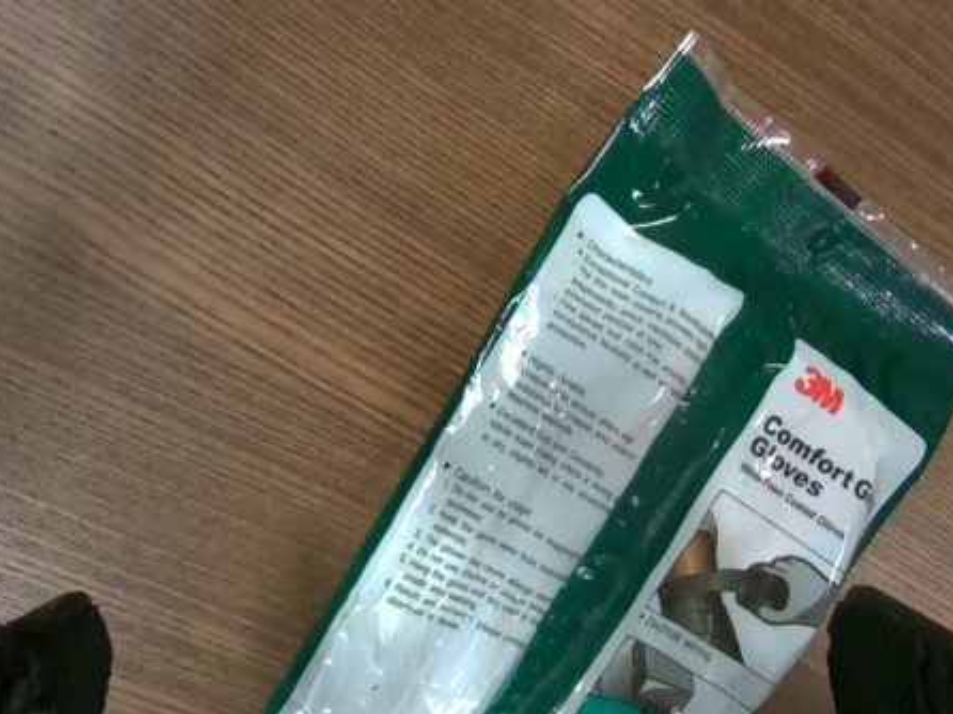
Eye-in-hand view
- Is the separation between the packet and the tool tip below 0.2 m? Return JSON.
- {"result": true}
